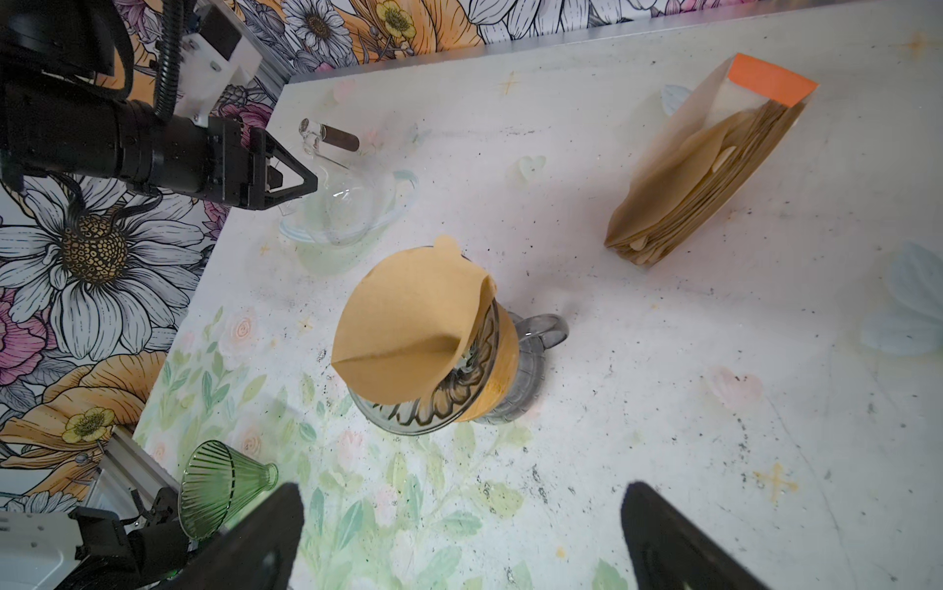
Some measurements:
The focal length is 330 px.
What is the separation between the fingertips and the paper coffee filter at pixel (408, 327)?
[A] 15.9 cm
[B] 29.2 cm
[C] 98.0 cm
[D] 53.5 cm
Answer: A
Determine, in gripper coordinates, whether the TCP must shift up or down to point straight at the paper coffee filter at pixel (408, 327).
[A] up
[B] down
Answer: B
